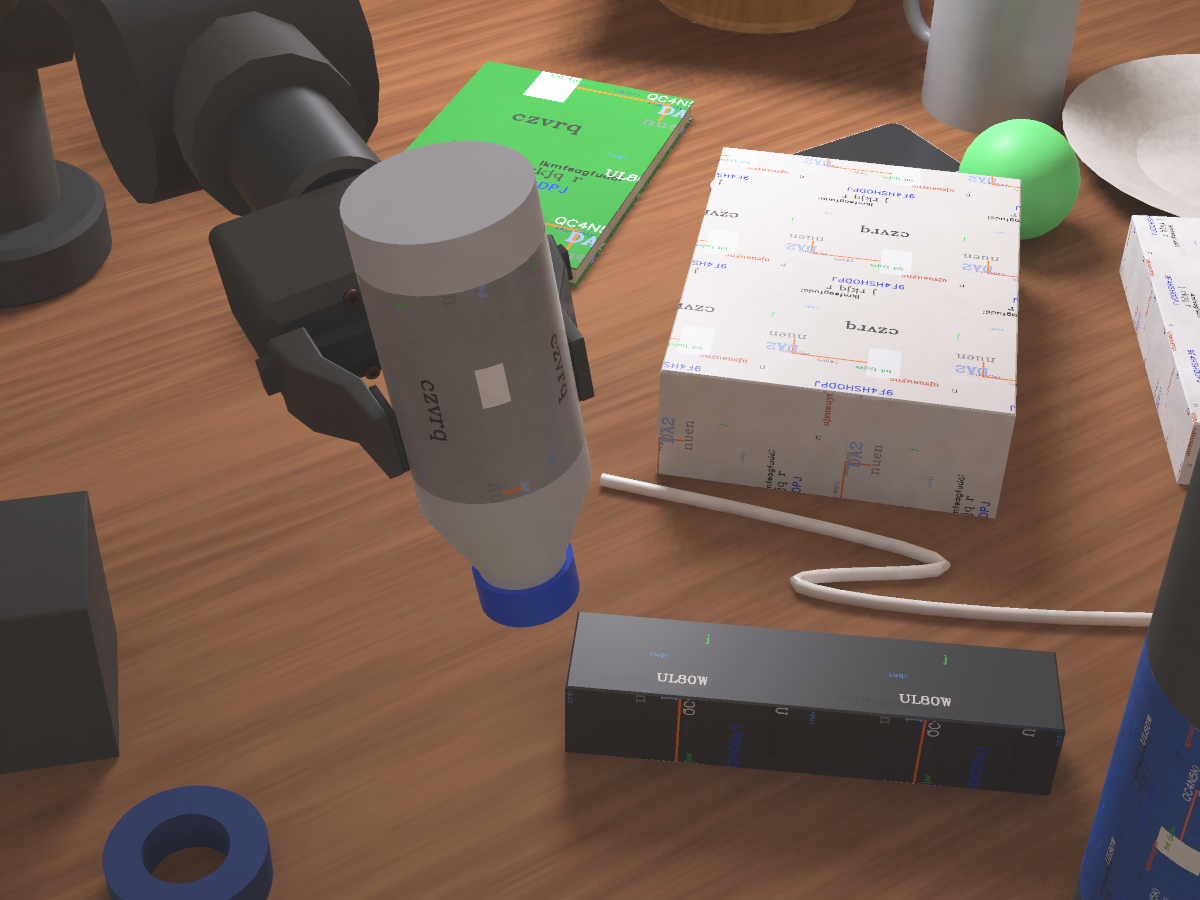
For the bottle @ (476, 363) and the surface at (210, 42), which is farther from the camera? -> Looks like the surface at (210, 42).
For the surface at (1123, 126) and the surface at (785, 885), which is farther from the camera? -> Looks like the surface at (1123, 126).
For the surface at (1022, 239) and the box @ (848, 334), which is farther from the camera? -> Looks like the surface at (1022, 239).
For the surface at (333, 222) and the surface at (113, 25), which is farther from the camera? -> Looks like the surface at (113, 25).
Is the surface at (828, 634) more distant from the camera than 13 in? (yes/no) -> Yes
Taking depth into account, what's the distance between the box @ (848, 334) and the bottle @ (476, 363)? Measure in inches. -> approx 16.6 in
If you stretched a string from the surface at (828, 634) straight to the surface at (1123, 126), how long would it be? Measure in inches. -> Approximately 20.9 in.
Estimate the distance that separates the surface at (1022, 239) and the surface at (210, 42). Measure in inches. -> roughly 21.0 in
